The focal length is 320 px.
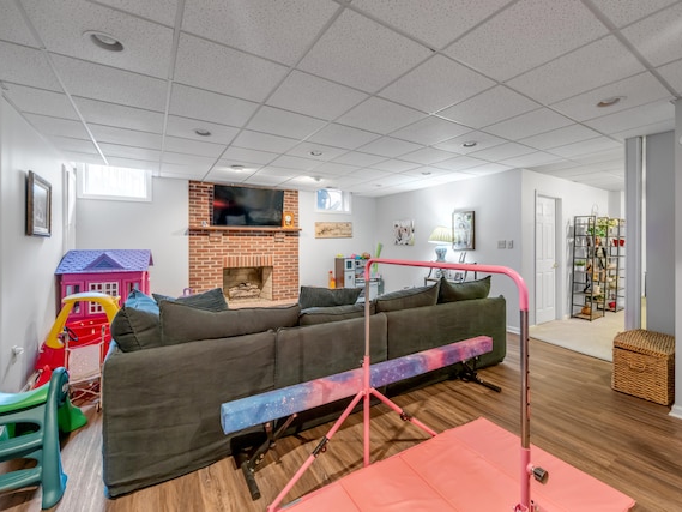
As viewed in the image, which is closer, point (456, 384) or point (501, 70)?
point (501, 70)

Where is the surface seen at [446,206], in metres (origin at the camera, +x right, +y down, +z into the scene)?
(1.92, -0.89, 5.73)

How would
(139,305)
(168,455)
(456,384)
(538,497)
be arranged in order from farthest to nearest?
(456,384) > (139,305) > (168,455) > (538,497)

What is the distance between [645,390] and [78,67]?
4808mm

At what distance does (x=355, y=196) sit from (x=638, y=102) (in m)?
5.30

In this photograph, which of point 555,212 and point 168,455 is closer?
point 168,455

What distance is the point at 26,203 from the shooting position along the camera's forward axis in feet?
9.58

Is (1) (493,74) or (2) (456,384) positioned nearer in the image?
(1) (493,74)

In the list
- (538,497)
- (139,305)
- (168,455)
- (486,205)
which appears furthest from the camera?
(486,205)

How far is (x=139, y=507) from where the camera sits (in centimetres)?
162

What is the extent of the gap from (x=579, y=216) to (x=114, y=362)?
21.7 ft

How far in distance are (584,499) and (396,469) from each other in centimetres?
90

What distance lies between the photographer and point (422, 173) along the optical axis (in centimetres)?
492

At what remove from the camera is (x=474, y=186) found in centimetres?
520

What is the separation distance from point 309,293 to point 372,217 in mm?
5051

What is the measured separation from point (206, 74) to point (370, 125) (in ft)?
4.74

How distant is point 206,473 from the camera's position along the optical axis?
1.87 metres

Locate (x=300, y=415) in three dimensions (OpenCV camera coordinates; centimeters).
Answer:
(-28, 110, 223)

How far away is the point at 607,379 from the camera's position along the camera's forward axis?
2.98 meters

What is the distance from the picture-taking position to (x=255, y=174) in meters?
5.14

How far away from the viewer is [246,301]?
21.1ft

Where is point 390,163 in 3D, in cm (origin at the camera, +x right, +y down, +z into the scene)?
(69, -128, 440)

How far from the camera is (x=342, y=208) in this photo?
23.8ft
